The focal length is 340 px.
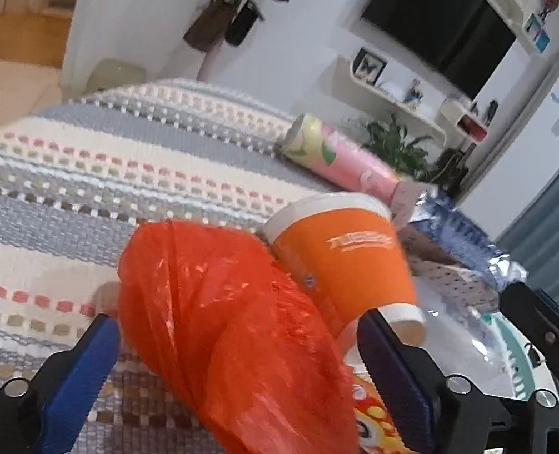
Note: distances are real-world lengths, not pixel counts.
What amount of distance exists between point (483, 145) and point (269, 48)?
1.942m

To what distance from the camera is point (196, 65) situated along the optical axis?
1.586m

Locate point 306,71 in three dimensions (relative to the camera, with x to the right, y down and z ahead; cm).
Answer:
(16.4, -85.2, 174.4)

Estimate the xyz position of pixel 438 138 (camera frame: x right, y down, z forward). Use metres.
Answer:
(1.163, -0.634, 2.236)

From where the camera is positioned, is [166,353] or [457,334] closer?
[166,353]

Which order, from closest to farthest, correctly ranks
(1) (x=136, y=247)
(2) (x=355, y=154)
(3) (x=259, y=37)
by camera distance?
(1) (x=136, y=247), (2) (x=355, y=154), (3) (x=259, y=37)

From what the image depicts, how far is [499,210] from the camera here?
7.617ft

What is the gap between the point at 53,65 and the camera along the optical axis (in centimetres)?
153.9

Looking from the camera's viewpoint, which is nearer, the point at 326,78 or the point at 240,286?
the point at 240,286

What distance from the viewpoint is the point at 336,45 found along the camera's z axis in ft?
5.443

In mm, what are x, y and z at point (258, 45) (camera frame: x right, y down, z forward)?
(-87, -930, 1582)

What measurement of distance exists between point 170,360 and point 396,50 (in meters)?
2.087

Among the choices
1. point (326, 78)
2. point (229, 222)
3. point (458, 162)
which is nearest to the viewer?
point (229, 222)

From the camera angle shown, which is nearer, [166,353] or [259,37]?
[166,353]

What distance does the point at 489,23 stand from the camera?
158.1cm

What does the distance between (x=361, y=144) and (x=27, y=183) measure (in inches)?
86.25

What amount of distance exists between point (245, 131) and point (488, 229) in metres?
2.719

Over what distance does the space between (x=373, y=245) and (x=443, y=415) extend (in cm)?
14.9

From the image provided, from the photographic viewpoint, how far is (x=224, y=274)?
125 mm

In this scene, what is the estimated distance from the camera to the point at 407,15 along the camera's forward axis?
1515 millimetres

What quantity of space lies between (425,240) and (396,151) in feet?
5.830

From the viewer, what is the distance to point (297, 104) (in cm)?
188.9

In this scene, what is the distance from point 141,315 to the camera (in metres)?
0.116
